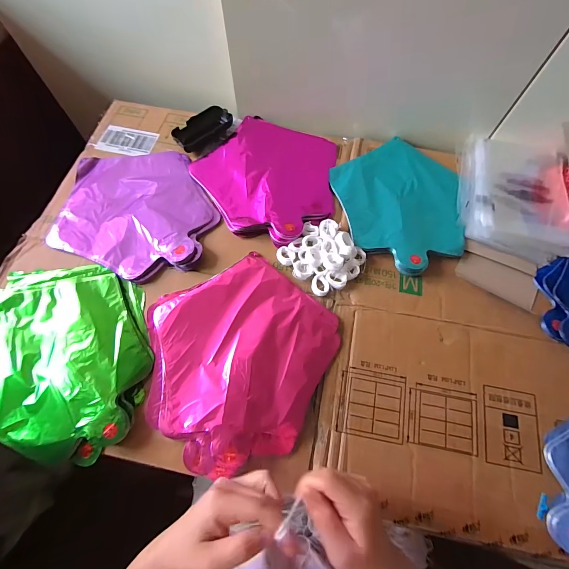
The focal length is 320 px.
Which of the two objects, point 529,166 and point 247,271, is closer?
point 247,271

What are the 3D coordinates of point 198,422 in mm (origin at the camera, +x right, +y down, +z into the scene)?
(-102, 164, 376)

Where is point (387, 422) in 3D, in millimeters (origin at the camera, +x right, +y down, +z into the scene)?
(129, 174, 401)

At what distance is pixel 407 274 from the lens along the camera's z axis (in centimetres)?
46.9

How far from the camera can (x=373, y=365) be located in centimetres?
42.3

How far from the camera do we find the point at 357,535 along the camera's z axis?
0.863 ft

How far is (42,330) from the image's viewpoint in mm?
423

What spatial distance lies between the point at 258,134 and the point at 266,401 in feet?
1.511

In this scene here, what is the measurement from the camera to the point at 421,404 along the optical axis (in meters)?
0.409

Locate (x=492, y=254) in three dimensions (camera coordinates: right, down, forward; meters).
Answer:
(0.320, -0.046, 0.489)

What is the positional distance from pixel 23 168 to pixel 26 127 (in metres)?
0.105

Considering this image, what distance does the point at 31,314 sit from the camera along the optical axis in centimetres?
44.0

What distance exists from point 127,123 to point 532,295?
755 millimetres

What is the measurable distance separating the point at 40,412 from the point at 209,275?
10.48 inches

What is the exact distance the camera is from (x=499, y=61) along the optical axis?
0.507m

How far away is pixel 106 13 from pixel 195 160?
0.432 meters

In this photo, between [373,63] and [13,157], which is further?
[13,157]

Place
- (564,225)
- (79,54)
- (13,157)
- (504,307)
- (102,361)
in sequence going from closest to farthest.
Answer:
(102,361)
(504,307)
(564,225)
(79,54)
(13,157)

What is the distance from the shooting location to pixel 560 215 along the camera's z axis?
0.517m

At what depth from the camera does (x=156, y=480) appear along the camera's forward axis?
1370 mm

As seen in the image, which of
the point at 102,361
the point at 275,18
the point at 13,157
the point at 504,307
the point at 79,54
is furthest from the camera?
the point at 13,157

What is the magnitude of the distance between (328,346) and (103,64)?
0.808m

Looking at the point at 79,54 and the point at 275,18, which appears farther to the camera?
the point at 79,54
